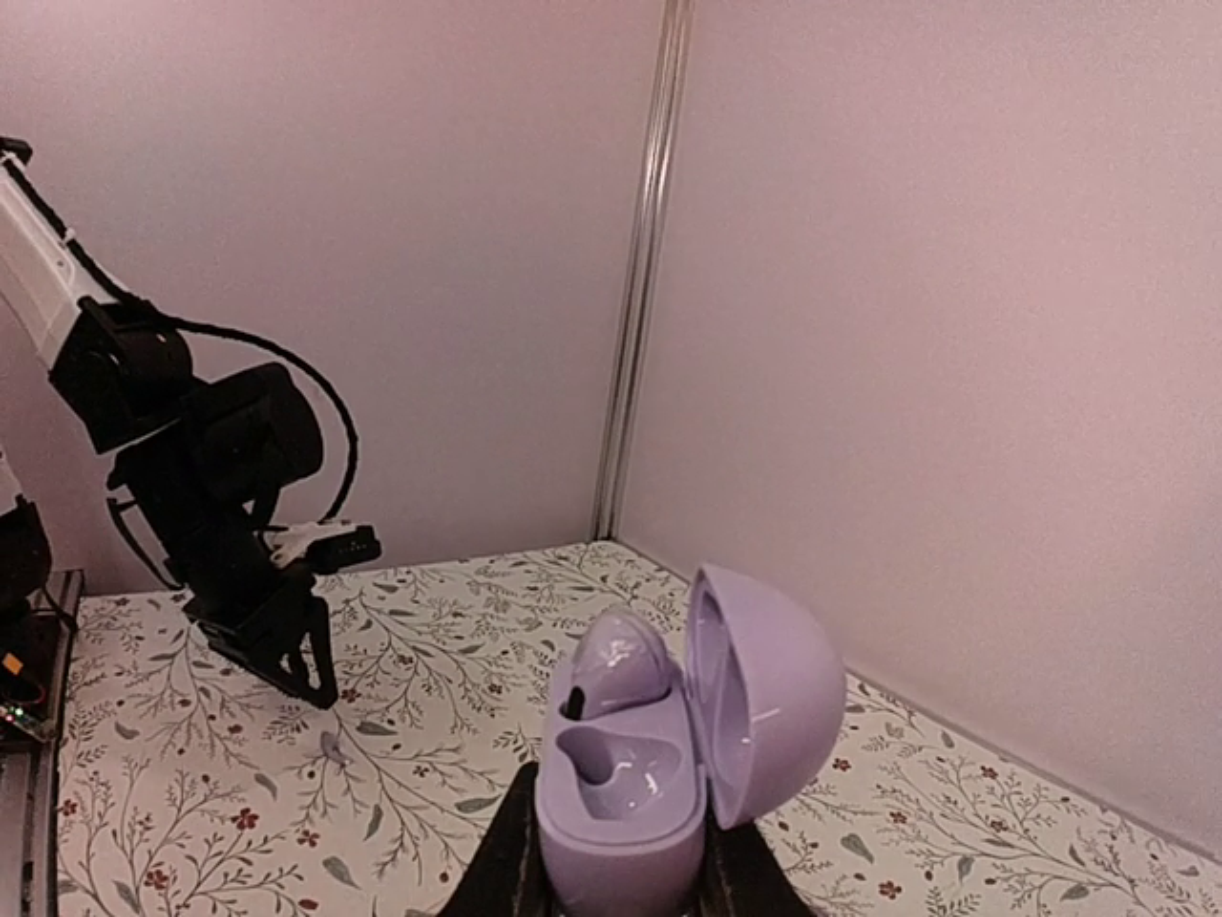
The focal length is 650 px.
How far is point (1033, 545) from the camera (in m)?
0.505
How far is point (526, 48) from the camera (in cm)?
71.8
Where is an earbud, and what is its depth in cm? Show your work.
Pixel: (621, 660)
Edge pixels: (573, 660), (670, 676)
Size in the image = √((670 − 573)² + (676 − 660)²) = 98 px
True size ≈ 1.4 cm
Depth = focal length × true size / size in the image = 650 × 1.4 / 98 = 9.3 cm
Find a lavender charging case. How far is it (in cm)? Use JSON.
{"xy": [745, 730], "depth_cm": 6.9}
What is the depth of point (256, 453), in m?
0.315
